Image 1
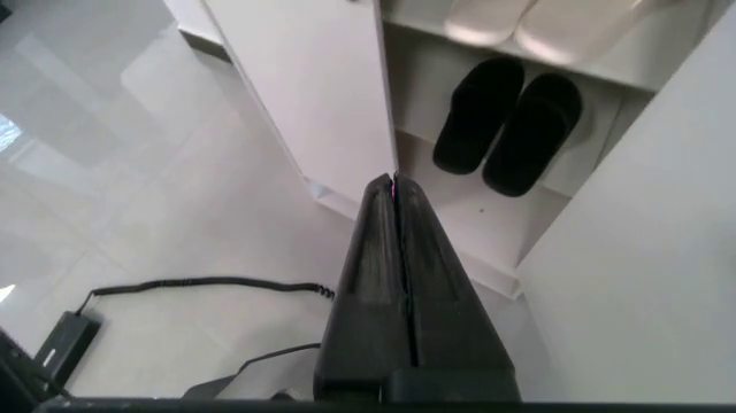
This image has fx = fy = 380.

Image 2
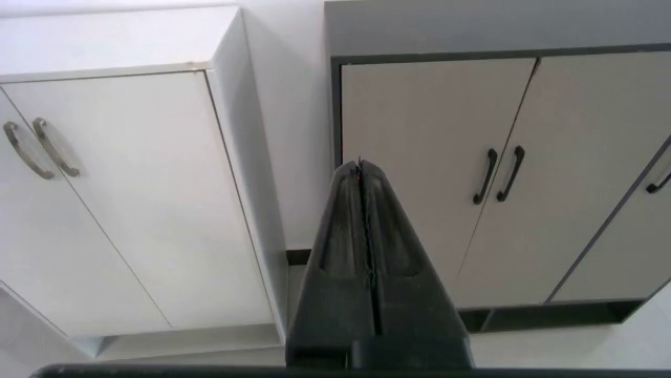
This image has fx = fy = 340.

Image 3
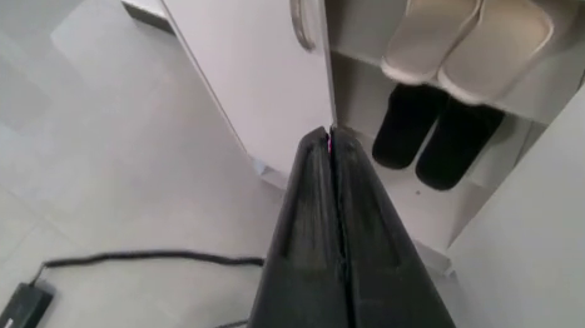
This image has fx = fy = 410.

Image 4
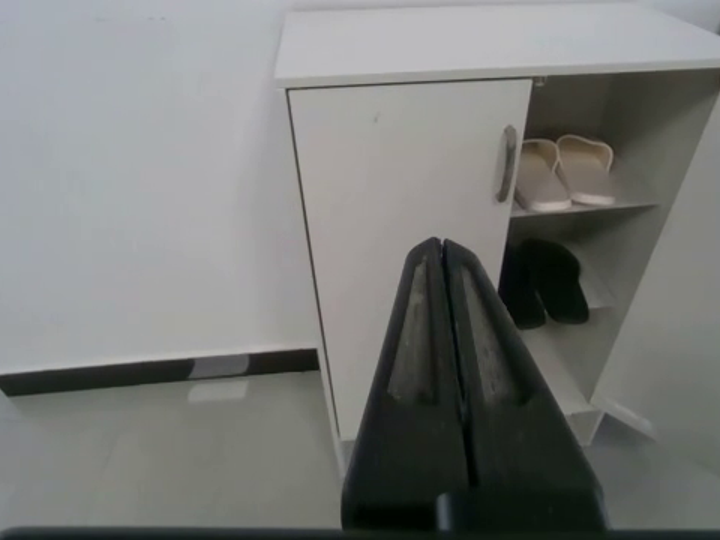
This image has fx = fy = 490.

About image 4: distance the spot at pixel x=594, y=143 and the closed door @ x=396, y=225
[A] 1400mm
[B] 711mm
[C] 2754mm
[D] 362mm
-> D
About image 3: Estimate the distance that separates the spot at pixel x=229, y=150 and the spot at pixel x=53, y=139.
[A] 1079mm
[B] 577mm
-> B
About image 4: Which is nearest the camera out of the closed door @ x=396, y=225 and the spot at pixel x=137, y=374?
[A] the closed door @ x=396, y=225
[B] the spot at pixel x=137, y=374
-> A
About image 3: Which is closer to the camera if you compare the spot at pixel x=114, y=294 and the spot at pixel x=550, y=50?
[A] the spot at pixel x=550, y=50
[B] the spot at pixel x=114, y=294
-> A
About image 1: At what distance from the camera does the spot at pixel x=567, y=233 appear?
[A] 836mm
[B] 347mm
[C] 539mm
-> C
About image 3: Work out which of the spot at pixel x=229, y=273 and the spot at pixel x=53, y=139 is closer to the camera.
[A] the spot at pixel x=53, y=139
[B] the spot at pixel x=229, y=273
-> B
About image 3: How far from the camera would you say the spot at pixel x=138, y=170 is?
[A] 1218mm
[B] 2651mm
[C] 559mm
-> A
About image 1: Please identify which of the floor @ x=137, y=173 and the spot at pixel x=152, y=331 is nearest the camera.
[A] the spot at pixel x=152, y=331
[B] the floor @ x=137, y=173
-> A
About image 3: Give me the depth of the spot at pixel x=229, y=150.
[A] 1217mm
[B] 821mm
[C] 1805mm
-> A
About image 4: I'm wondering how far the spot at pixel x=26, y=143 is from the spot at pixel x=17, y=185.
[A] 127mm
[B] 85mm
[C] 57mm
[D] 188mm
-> B
